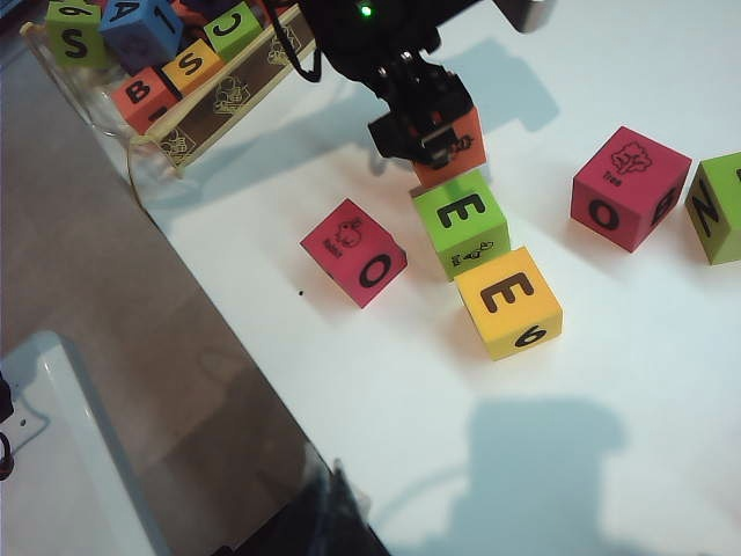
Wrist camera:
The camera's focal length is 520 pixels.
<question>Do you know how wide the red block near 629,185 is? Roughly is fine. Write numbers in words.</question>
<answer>six centimetres</answer>
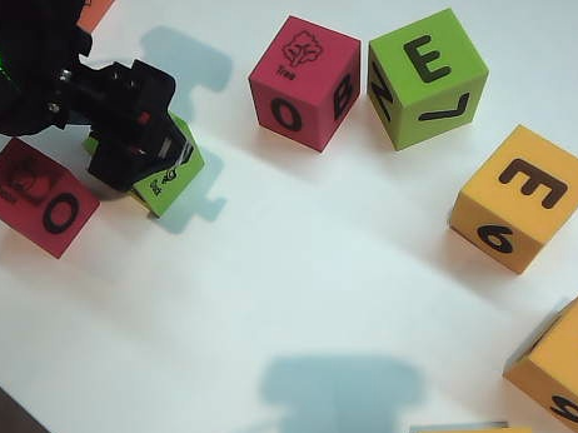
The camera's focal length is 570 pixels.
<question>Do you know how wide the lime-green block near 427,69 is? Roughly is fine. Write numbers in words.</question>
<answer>seven centimetres</answer>
